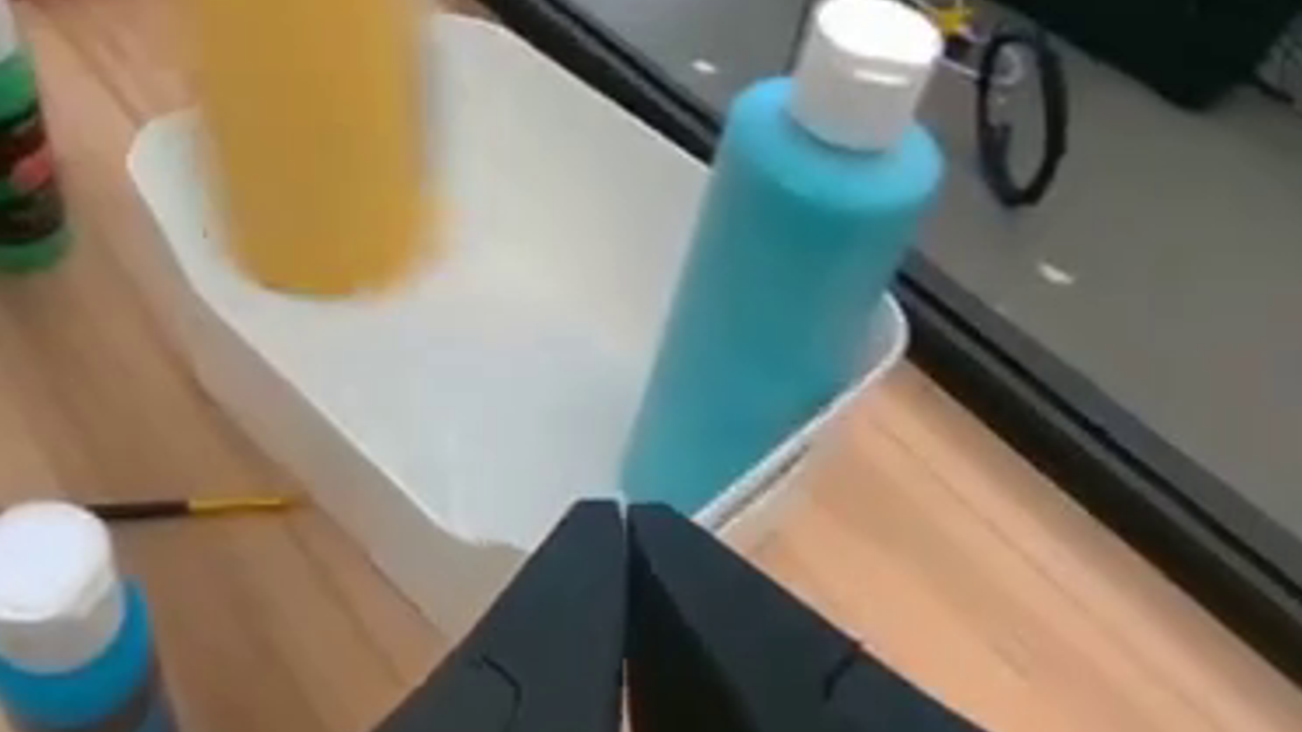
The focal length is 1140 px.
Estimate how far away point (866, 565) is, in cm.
35.2
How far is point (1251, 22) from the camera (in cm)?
206.1
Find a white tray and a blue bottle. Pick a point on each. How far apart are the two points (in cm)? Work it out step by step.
White tray: at (435, 397), depth: about 37.5 cm
Blue bottle: at (831, 162), depth: about 24.7 cm
Offset in the image plane: about 10.8 cm
Depth offset = 37.5 - 24.7 = 12.8 cm
Straight-line distance = sqrt(offset in the image plane^2 + depth offset^2) = sqrt(10.8^2 + 12.8^2) = 16.7 cm
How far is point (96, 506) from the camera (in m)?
0.33
